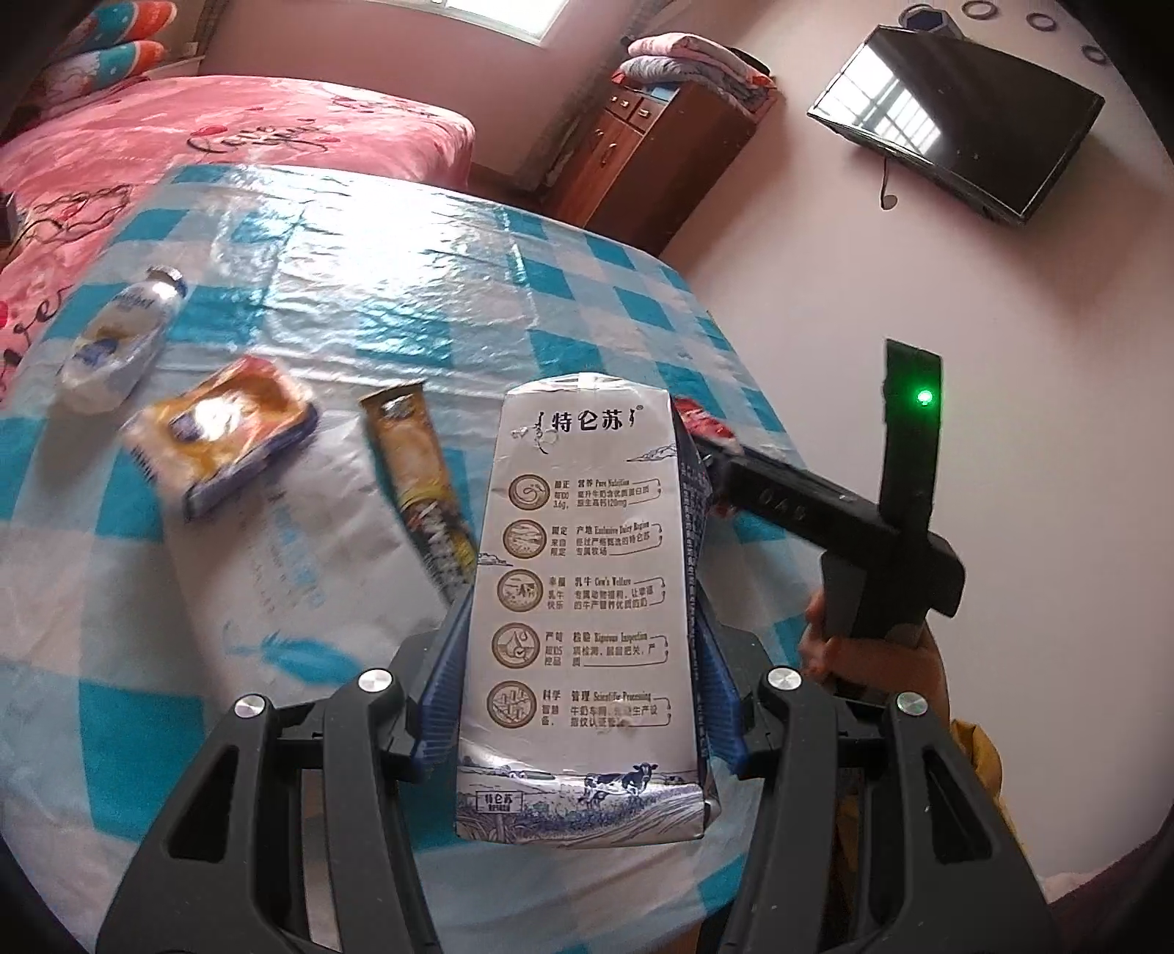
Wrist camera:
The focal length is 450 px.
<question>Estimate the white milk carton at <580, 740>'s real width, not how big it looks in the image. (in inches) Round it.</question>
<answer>A gripper closing on the white milk carton at <580, 740> needs an opening of about 2 inches.</answer>
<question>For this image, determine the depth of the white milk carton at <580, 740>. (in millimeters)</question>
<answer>Looking through the camera, the white milk carton at <580, 740> is about 84 millimeters away.</answer>
